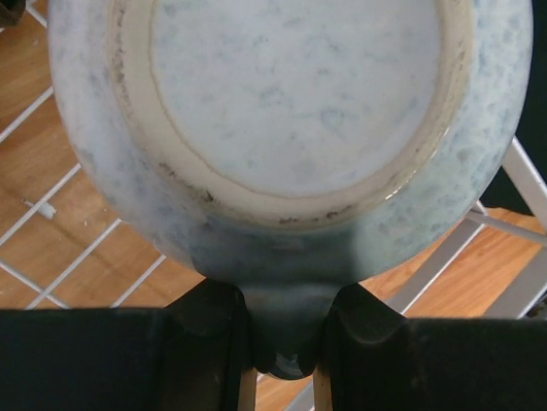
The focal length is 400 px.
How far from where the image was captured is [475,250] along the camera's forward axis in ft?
0.93

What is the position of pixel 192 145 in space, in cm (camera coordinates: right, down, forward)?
(-1.3, -0.9, 6.4)

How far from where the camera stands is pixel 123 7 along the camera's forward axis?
0.06 meters

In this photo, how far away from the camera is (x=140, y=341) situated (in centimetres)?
3.4

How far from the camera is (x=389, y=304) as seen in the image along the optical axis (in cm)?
21.6

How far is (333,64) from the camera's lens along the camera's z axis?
0.06 meters

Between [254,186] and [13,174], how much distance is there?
0.603 ft

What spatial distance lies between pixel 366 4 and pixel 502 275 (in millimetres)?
293

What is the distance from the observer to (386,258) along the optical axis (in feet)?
0.27

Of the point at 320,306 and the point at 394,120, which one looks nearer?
the point at 394,120

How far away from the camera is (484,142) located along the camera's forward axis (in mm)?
73

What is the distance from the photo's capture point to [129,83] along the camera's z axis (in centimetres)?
6.2

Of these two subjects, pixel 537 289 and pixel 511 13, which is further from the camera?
pixel 537 289

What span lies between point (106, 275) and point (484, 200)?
23.5 centimetres

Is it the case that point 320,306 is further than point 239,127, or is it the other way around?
point 320,306

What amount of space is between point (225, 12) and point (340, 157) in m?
0.03

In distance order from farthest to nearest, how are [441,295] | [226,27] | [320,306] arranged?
[441,295] > [320,306] > [226,27]

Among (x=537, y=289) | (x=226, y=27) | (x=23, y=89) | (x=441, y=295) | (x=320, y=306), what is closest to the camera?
(x=226, y=27)

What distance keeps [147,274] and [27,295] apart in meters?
0.06

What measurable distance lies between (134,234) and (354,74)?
0.18 m

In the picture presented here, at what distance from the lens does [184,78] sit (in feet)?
0.21

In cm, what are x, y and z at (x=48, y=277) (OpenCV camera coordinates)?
(-11.7, 3.8, 21.4)

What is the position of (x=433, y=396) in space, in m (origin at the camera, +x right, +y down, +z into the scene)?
(0.012, 0.015, 0.030)
